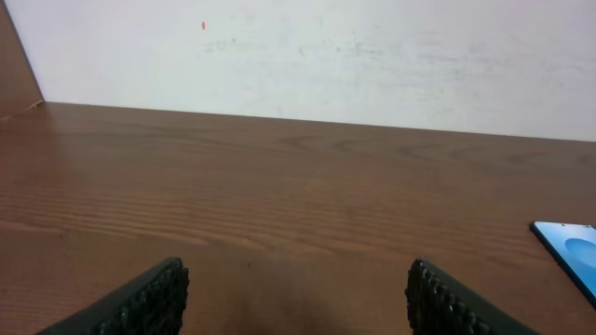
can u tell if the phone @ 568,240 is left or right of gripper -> Right.
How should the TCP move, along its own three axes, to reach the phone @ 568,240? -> 12.2 inches to the right, then 6.1 inches down, then 8.0 inches forward.
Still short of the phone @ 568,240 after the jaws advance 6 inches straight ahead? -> Yes.
